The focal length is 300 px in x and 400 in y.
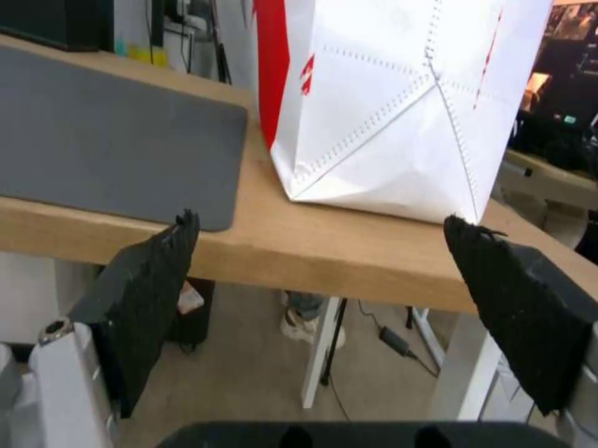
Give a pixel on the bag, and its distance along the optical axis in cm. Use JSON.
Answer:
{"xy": [385, 105], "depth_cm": 24.0}

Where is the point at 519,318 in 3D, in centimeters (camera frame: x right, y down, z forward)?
(6.6, 2.2, 8.9)

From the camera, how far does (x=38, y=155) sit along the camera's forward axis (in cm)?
21.7

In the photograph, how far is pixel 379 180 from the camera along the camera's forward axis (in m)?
0.255

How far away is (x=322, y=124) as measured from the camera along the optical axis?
0.241m

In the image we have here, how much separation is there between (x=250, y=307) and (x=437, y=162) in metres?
1.198

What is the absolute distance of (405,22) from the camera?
8.95 inches

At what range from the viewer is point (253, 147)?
361 millimetres

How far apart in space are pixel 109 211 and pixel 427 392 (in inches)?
53.33

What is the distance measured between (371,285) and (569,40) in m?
1.285

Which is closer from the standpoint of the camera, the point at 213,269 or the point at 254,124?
the point at 213,269

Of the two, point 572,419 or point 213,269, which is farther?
point 213,269

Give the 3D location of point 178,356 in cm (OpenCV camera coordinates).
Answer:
(-43.2, 36.0, 106.9)

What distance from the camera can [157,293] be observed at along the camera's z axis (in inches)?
3.66

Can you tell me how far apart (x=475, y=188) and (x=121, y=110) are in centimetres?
38.4

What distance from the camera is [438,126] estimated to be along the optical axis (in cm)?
24.9

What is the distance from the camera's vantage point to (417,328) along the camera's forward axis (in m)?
1.550

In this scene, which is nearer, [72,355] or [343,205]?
[72,355]
